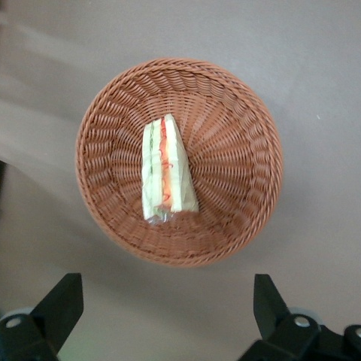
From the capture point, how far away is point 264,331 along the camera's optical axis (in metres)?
0.123

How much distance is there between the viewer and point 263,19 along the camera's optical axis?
1.275ft

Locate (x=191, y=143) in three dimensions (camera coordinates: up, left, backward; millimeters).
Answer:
(54, -16, -424)

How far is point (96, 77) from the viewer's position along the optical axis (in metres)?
0.452

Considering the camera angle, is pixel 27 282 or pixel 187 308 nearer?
pixel 187 308

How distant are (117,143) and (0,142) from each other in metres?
0.216

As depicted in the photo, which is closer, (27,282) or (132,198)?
(132,198)

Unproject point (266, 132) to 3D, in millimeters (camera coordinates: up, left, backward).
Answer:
(61, -109, -365)

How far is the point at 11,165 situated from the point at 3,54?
179mm

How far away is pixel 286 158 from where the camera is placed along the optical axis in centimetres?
42.4

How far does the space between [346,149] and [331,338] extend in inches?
14.63

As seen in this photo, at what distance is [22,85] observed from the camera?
0.477 meters

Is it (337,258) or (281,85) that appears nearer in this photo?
(281,85)

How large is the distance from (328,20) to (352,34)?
1.44 inches

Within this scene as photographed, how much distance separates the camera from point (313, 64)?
1.277 feet

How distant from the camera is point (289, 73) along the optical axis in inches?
15.65

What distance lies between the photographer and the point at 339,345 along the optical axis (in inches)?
3.71
